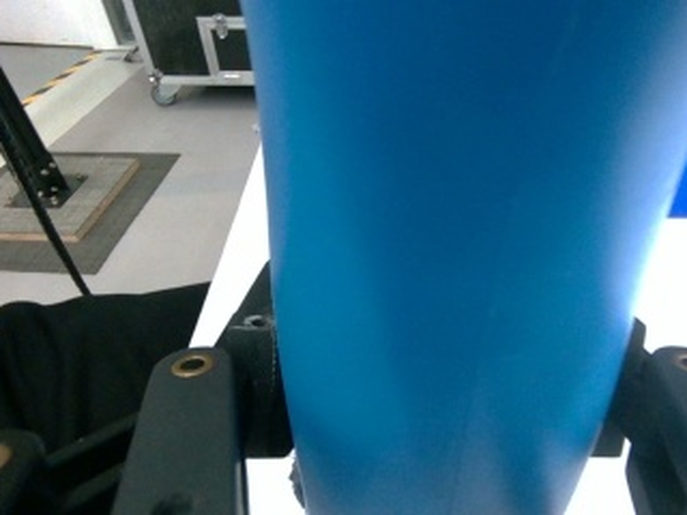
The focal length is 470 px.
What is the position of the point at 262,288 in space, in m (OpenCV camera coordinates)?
(-0.016, 0.006, 0.095)

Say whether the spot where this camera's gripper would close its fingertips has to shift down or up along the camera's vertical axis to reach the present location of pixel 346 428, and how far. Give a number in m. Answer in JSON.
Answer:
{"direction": "down", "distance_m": 0.018}

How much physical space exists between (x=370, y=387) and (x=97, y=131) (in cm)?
223.8

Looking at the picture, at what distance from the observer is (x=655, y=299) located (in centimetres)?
22.5

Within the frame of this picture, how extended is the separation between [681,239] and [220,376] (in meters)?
0.285

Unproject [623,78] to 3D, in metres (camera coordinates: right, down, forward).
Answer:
(0.025, -0.016, 0.040)

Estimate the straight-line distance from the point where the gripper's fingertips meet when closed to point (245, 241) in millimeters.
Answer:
184

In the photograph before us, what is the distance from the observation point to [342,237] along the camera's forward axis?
0.171 ft

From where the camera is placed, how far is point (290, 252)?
0.194 ft

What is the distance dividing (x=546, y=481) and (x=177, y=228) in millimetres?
1492

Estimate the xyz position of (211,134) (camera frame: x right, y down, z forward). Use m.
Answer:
(-0.528, -0.498, 1.912)

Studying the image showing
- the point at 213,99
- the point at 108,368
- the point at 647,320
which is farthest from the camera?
the point at 213,99

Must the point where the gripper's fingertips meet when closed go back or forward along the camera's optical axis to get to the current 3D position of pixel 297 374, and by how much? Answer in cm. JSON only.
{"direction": "back", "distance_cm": 4.3}

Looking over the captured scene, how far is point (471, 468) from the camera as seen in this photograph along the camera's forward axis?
66 mm

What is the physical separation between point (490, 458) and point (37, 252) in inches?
61.17

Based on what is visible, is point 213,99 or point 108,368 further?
point 213,99

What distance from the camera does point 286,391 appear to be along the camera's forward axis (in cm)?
7.5

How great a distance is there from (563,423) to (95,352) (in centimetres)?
35.5

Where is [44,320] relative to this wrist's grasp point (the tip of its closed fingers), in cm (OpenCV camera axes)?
(-23.8, 4.1, 24.7)

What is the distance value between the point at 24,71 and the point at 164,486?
3.159 m

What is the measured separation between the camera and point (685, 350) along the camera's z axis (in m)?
0.071

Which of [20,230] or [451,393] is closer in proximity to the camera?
[451,393]

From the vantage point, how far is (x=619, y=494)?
0.161 meters

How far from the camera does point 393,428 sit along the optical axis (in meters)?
0.064

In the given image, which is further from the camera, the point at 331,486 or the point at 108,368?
the point at 108,368

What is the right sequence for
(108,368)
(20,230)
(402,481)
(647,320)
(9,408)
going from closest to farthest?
(402,481)
(647,320)
(9,408)
(108,368)
(20,230)

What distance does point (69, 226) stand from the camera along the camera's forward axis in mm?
1451
